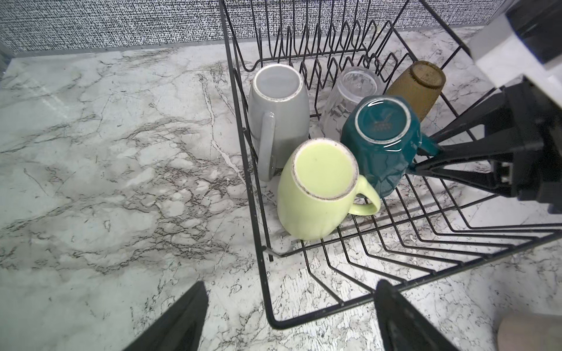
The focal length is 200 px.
the rack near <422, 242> separation from fingertips = 25.0 cm
in-hand camera vertical offset from the gripper axis to the dark teal mug near <383, 137> = up 3.9 cm
the pale yellow-green mug near <320, 183> offset from the fingertips along pointing direction = 7.8 cm
planar gripper move to the pale yellow-green mug near <320, 183> = right 2.7 cm, up 1.3 cm
the dark teal mug near <383, 137> offset left or right of the gripper = right 8.8 cm
the dark teal mug near <383, 137> distance along gripper axis = 11.5 cm
